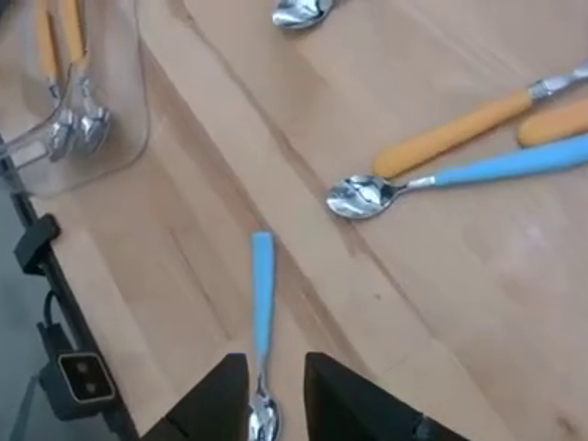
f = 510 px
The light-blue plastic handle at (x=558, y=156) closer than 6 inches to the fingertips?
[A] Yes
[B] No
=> B
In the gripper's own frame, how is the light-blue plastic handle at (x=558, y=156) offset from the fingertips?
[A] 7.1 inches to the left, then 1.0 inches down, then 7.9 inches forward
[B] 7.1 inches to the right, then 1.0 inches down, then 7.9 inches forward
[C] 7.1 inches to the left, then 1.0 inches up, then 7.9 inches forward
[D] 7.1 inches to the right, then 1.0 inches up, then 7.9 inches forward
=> D
